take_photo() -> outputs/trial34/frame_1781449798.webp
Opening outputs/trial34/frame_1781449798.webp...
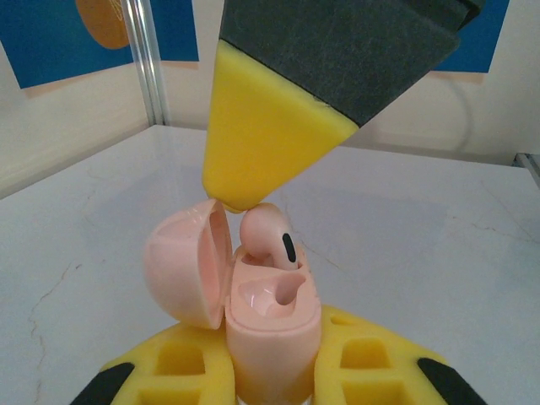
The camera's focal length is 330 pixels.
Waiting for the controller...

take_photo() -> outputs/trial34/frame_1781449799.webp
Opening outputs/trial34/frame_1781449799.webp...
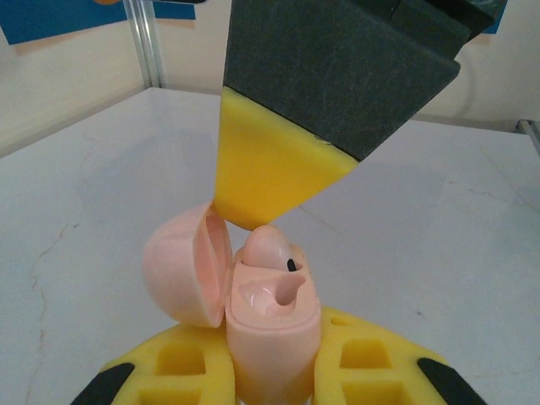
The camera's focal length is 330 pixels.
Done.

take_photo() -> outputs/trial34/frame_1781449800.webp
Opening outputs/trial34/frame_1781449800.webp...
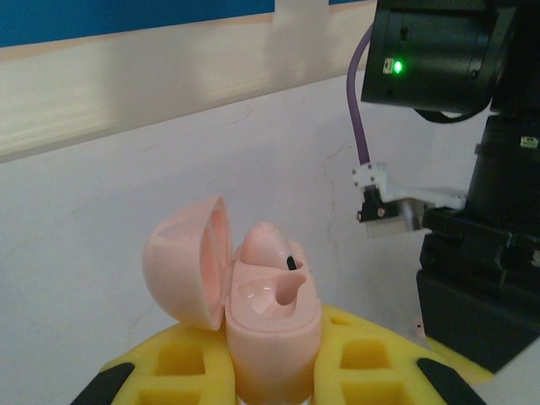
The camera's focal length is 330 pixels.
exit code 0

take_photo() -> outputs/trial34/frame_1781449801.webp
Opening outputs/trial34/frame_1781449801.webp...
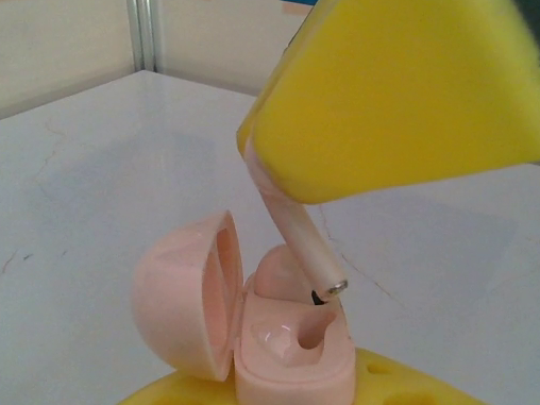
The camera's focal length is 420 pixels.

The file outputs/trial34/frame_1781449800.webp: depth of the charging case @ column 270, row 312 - 72 millimeters
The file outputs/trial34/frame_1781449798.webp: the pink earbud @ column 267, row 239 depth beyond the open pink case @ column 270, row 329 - 24 millimeters
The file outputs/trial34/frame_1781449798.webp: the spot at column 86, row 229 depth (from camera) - 401 millimeters
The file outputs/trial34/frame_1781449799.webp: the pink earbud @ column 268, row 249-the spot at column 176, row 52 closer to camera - The pink earbud @ column 268, row 249
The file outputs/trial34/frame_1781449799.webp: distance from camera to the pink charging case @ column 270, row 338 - 62 millimeters
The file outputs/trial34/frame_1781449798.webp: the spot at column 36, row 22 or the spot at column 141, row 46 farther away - The spot at column 141, row 46
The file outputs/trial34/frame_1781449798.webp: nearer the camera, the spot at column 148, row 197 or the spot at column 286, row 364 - The spot at column 286, row 364
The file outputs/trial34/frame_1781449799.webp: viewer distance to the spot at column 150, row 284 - 66 millimeters
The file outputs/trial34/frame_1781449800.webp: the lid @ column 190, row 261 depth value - 62 millimeters
